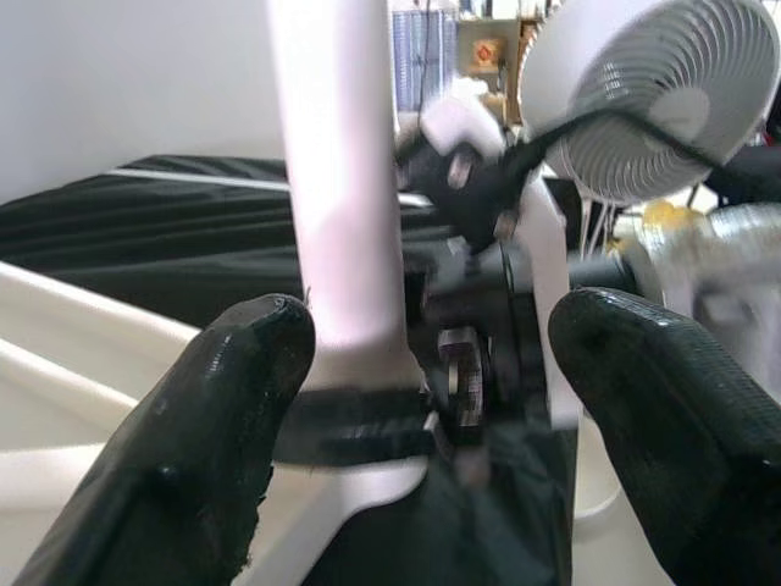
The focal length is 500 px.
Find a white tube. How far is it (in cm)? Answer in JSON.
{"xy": [332, 54], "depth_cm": 13.4}
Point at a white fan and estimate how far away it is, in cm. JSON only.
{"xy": [690, 66], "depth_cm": 48.3}
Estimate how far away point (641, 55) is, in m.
0.471
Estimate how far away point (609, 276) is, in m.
0.164
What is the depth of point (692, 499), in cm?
6.4
